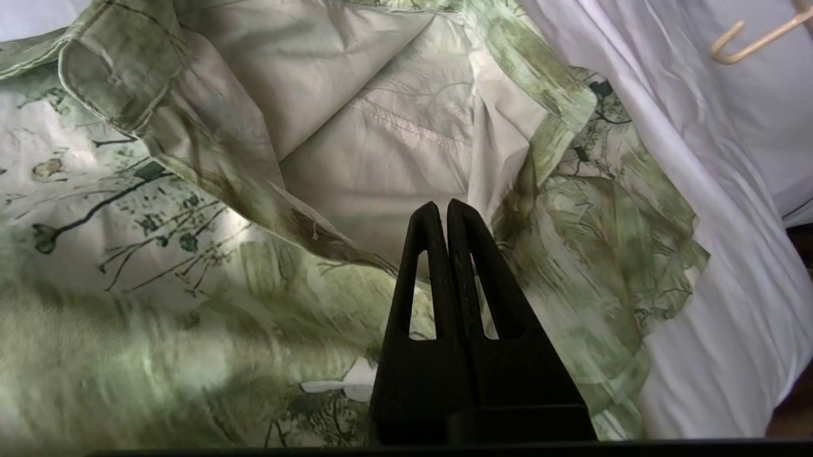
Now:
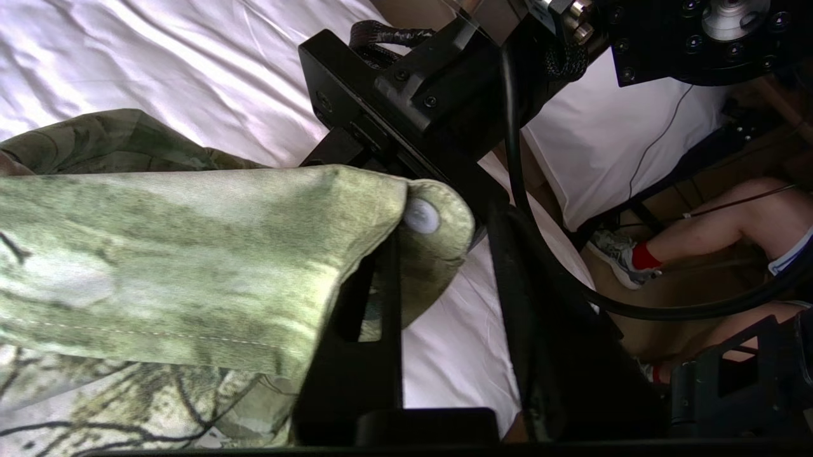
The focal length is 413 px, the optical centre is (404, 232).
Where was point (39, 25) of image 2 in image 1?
out of view
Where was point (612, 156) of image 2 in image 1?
[776, 182]
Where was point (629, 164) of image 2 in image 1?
[790, 195]
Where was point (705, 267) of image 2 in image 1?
hidden
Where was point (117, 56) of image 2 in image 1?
out of view
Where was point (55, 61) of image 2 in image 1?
out of view
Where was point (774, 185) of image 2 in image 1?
out of view
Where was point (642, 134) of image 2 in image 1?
out of view
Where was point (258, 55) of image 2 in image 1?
out of view
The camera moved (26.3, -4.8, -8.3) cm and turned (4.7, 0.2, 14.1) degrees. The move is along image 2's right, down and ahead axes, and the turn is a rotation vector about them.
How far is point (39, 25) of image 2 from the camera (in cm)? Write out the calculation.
Match in image 1: out of view, so can't triangulate
Depth ~ 41.8 cm
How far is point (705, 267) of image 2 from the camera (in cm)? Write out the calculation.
Match in image 1: hidden, so can't triangulate
Depth ~ 160.2 cm
